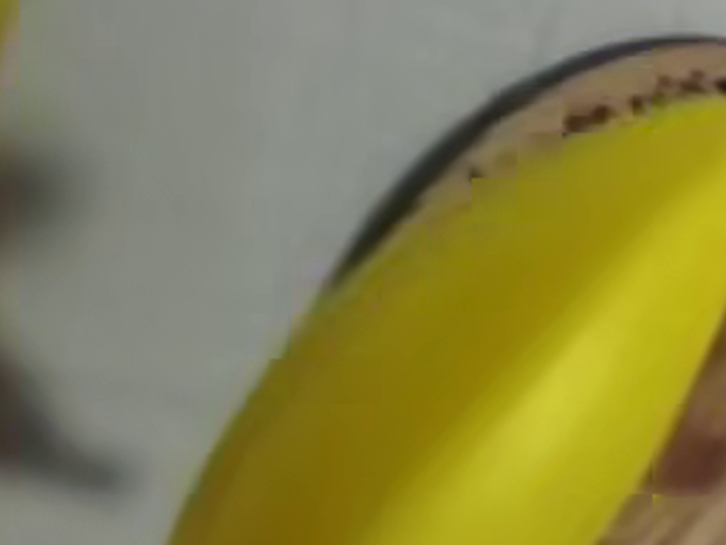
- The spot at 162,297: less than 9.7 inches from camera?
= No
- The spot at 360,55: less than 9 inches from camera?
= No
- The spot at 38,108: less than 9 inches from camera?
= No
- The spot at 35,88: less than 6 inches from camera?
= No
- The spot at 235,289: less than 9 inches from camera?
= No
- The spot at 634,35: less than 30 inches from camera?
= Yes
